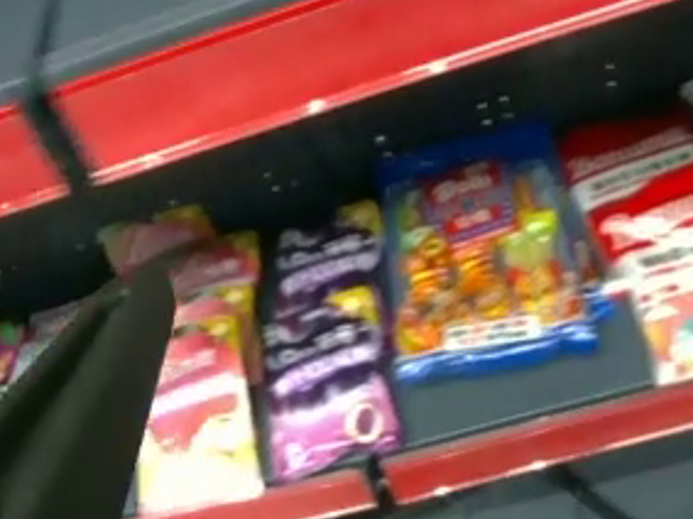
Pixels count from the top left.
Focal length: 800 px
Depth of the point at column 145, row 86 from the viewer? 32.6 cm
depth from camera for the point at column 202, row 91 32.5 cm
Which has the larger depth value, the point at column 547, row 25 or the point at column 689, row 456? The point at column 689, row 456
